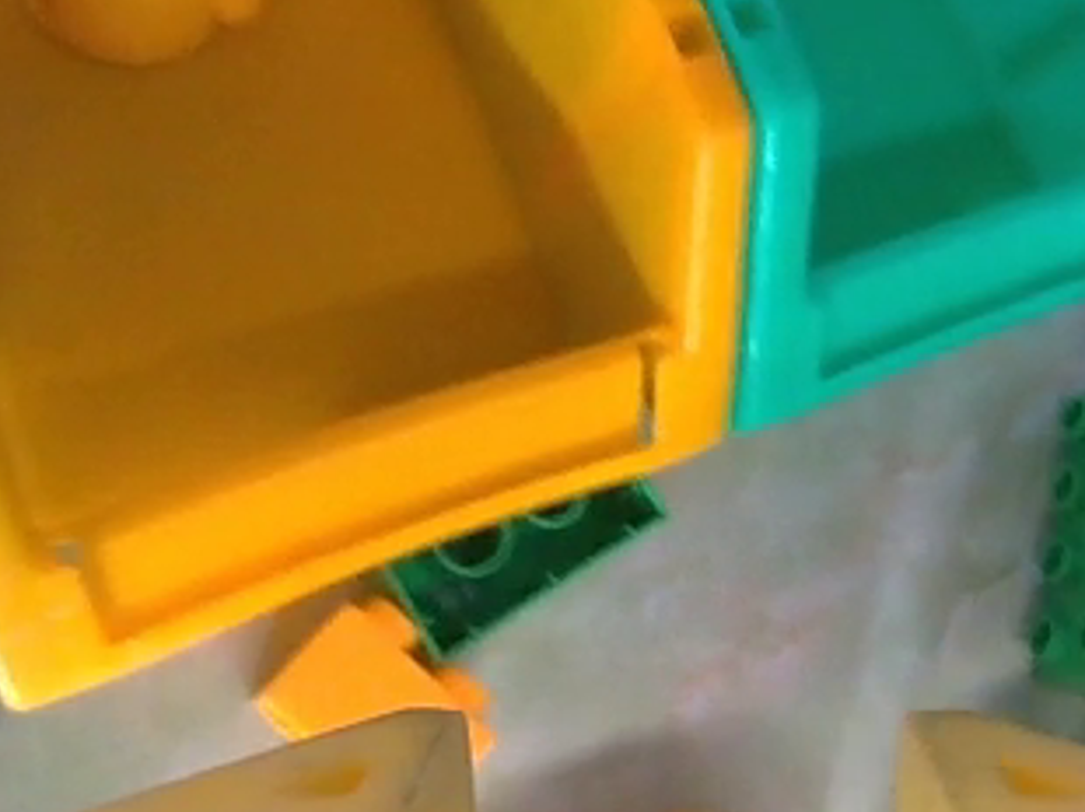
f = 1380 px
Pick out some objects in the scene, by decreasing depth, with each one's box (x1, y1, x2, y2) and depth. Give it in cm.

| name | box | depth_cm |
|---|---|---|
| green toy block | [385, 483, 665, 658] | 22.9 |
| orange toy block | [256, 598, 494, 763] | 21.0 |

